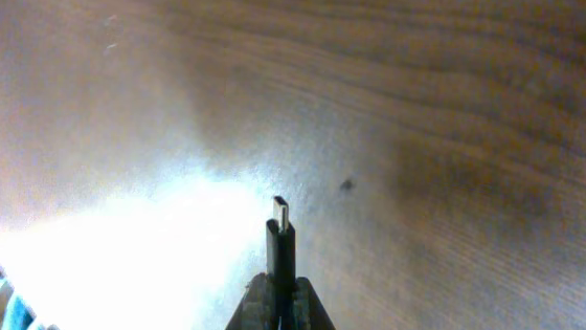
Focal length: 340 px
Depth-wise, point (140, 122) exceeds point (512, 178) by 9 centimetres.
The distance from the camera to point (299, 190) comes out to 12 centimetres.
The camera is separated from point (521, 132) by 7 centimetres.
The distance from the camera to point (126, 39) exceeds that to point (219, 61) by 3 centimetres.
From where the picture was taken, point (487, 23) is about 7 centimetres away.
distance from point (299, 190) to point (487, 23) is roughly 7 centimetres
